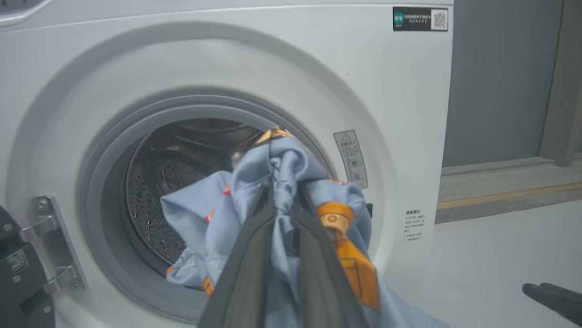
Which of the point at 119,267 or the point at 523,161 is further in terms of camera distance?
the point at 523,161

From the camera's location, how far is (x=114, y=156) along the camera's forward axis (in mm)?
269

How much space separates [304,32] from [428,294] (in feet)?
3.03

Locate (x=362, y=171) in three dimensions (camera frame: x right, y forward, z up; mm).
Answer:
(99, 303, 6)

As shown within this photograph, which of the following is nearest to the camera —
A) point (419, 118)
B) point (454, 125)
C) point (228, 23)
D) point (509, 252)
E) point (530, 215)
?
point (228, 23)

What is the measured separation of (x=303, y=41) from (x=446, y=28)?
0.17 metres

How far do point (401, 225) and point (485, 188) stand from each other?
1.39m

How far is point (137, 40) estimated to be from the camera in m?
0.23

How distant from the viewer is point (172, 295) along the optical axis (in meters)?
0.36

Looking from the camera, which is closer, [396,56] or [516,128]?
[396,56]

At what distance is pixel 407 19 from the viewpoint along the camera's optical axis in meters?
0.24

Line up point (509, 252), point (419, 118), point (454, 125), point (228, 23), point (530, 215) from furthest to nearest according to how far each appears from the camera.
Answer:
point (454, 125)
point (530, 215)
point (509, 252)
point (419, 118)
point (228, 23)

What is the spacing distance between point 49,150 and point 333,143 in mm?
355

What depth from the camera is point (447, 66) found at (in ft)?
0.85

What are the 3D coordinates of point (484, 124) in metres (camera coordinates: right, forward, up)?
(1.336, 1.472, 0.349)

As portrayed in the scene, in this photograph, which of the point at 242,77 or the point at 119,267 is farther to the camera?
the point at 119,267

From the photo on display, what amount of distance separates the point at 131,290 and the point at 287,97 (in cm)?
36.3

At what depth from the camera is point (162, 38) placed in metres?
0.23

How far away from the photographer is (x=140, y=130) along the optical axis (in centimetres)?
26.3

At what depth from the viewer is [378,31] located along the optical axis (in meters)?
0.24

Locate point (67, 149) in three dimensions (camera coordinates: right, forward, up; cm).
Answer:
(-27.4, 26.2, 3.2)

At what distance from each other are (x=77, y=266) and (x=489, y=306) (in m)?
1.09

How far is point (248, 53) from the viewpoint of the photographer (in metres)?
0.25
